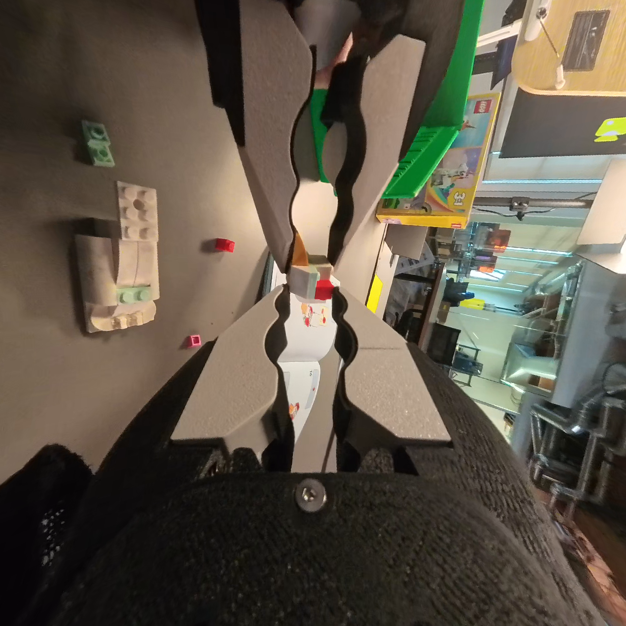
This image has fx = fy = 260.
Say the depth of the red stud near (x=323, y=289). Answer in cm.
14.1 cm.
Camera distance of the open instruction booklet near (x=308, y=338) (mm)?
317 mm.
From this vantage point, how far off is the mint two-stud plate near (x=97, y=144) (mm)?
119 mm.
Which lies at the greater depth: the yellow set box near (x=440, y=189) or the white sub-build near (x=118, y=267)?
The yellow set box.
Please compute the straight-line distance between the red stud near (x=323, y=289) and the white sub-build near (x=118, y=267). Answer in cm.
9.8 cm.
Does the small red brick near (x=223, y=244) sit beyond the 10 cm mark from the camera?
Yes.
